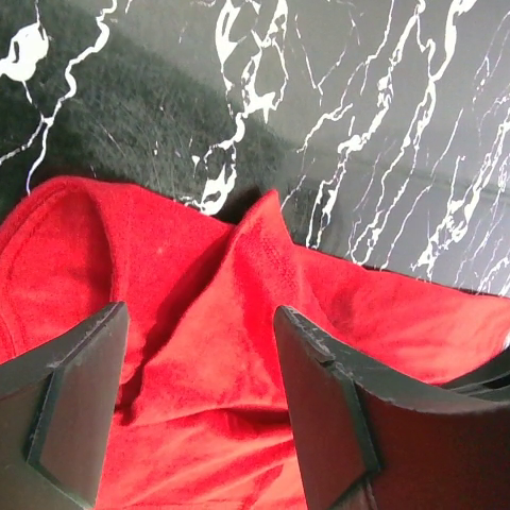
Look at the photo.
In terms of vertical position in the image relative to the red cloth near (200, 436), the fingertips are further up.
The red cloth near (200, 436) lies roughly 5.6in from the fingertips.
